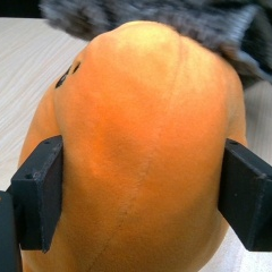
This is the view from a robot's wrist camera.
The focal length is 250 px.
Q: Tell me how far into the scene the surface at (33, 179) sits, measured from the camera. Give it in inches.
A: 2.5
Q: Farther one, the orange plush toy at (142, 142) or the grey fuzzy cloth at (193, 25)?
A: grey fuzzy cloth
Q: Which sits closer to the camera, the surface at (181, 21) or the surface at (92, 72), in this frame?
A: surface at (92, 72)
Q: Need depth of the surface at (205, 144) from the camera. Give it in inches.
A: 3.1
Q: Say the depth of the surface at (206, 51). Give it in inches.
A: 3.7
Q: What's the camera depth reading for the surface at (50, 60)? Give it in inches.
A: 14.0
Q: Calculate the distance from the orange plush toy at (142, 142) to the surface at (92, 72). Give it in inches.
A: 1.1
